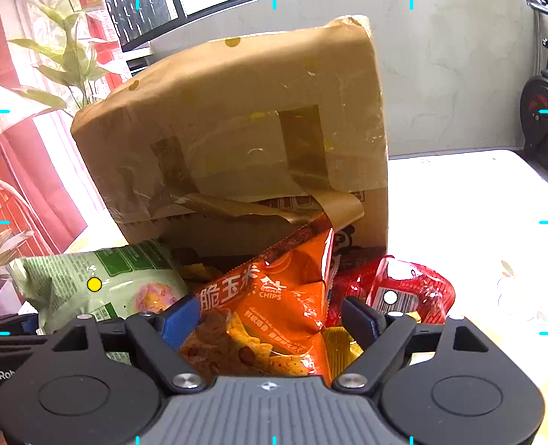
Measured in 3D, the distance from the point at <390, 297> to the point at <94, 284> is 22.1 centimeters.
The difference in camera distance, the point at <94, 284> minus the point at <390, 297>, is -4.0 centimeters.
